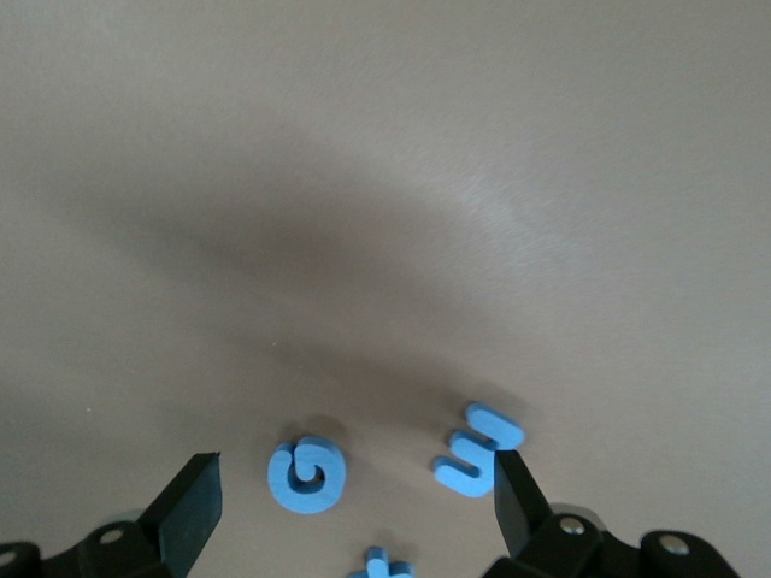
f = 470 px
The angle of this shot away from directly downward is 9 deg.
